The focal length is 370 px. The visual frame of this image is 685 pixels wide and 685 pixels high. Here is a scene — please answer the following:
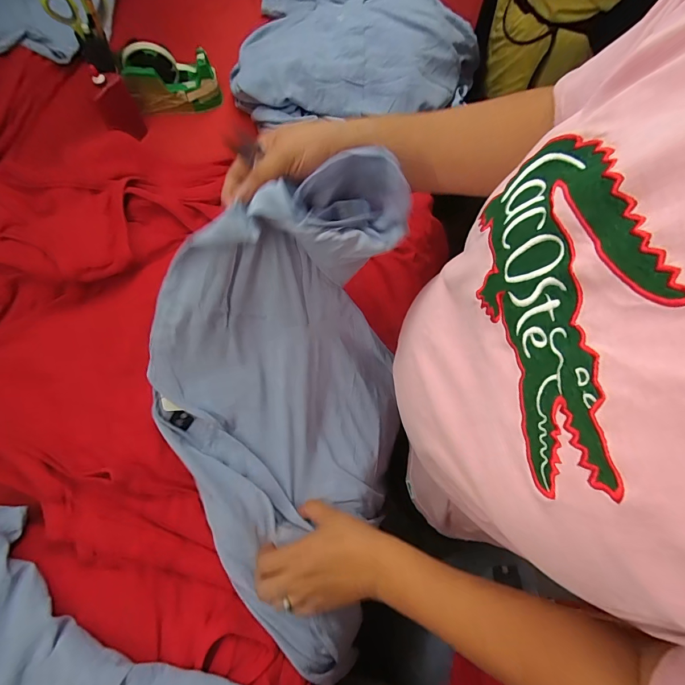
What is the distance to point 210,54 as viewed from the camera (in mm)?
901

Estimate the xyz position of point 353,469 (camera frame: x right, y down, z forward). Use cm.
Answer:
(1.4, 16.8, 49.0)

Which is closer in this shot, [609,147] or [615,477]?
[615,477]

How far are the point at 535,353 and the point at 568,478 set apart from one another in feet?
0.221

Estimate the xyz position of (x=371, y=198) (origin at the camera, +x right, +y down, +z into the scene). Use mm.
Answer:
(31, -154, 396)

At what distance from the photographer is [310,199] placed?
14.37 inches

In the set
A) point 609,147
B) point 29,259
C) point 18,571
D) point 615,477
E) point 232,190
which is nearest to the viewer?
point 615,477

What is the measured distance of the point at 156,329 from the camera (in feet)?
1.356

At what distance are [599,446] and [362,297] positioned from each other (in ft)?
1.366

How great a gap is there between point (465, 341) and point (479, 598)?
0.781 ft

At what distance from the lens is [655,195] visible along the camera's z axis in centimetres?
16.5

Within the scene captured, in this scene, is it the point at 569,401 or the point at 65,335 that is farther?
the point at 65,335

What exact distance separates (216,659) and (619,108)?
569mm

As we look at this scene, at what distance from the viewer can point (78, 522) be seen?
432mm

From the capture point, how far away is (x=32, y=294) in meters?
0.499

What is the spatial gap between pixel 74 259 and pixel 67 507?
315 millimetres

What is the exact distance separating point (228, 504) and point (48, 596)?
19.6 centimetres

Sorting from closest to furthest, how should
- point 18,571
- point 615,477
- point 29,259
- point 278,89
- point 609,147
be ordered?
point 615,477 < point 609,147 < point 18,571 < point 29,259 < point 278,89

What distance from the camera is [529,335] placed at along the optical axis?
217 mm

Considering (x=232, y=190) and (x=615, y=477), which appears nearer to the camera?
(x=615, y=477)

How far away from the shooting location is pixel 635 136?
0.182m

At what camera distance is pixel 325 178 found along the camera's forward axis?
0.349 m

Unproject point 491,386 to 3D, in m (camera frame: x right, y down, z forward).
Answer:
(0.097, 0.028, 0.239)
